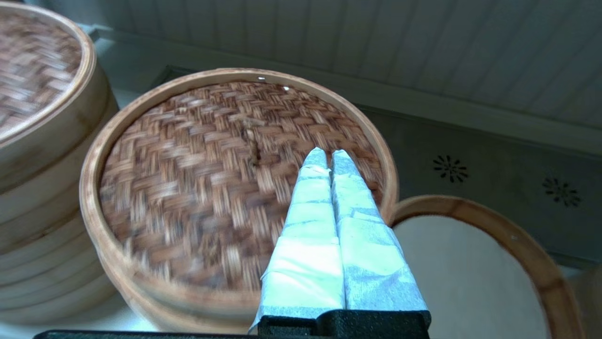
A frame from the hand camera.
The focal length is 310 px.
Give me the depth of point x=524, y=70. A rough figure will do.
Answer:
About 65 cm
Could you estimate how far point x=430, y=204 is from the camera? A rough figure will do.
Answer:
About 45 cm
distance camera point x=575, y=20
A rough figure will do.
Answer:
About 56 cm
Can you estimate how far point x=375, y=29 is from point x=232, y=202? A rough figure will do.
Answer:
About 55 cm
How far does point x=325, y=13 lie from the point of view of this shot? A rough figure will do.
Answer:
About 63 cm
